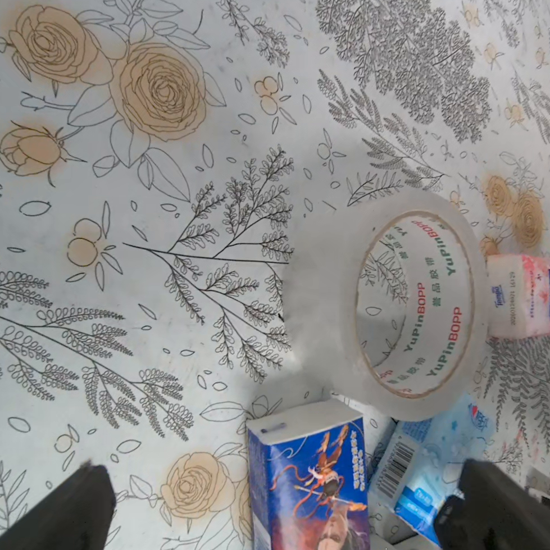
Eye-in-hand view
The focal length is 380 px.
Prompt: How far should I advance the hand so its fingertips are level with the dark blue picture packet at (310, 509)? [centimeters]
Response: 3.6 centimeters along the approach axis.

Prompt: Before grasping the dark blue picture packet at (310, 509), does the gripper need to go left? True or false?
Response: false

